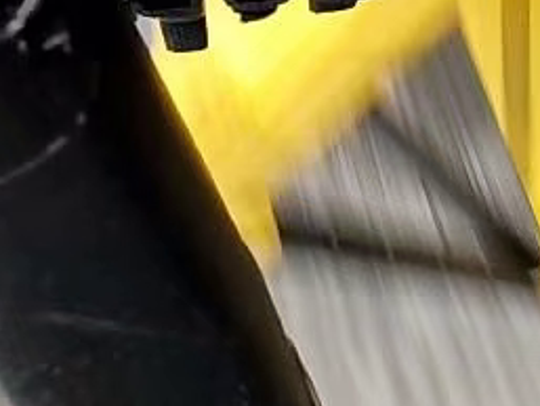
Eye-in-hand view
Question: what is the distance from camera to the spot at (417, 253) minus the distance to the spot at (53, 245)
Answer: 48cm.

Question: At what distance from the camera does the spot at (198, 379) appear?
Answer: 6cm.

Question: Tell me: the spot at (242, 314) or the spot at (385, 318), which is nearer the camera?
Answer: The spot at (242, 314).

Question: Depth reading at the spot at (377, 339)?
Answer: 103cm.

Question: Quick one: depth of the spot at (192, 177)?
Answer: 6cm.

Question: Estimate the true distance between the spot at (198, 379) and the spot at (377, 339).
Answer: 100cm.

